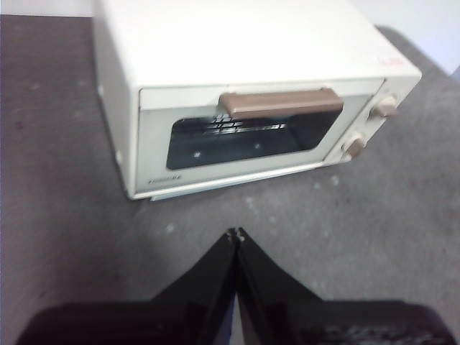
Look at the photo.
Input: Compared with the jaws, is the handle near <249, 106> on the left or the right?
Output: right
Input: What forward advance puts the fingertips level with the handle near <249, 106>, in inches?
Output: roughly 8.0 in
